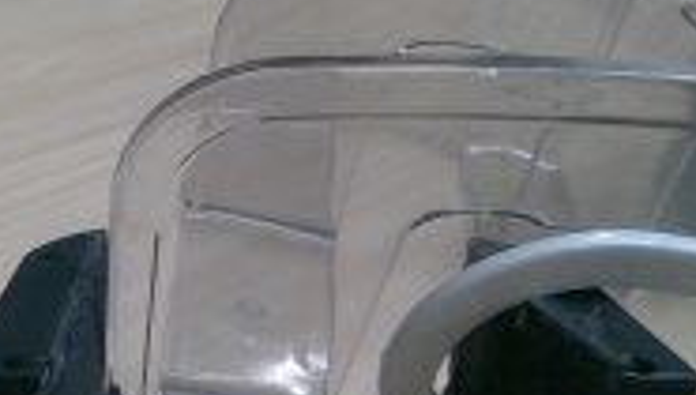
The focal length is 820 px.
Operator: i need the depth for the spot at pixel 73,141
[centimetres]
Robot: About 30 cm
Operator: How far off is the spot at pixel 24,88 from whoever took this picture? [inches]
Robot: About 13 in
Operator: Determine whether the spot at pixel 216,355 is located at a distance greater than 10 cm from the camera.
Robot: Yes
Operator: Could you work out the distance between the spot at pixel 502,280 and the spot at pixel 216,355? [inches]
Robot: About 6 in
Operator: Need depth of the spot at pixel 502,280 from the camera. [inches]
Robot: About 4 in
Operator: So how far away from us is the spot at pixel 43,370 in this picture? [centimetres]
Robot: About 7 cm
